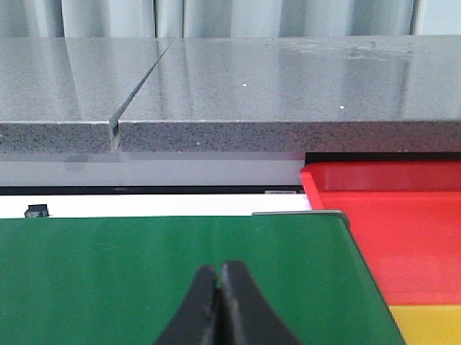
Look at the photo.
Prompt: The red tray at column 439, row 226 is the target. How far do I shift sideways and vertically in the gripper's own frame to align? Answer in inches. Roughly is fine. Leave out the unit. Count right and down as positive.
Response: 9, 6

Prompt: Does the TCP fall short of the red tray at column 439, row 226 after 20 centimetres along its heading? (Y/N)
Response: Y

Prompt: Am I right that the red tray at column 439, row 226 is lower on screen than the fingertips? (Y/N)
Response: N

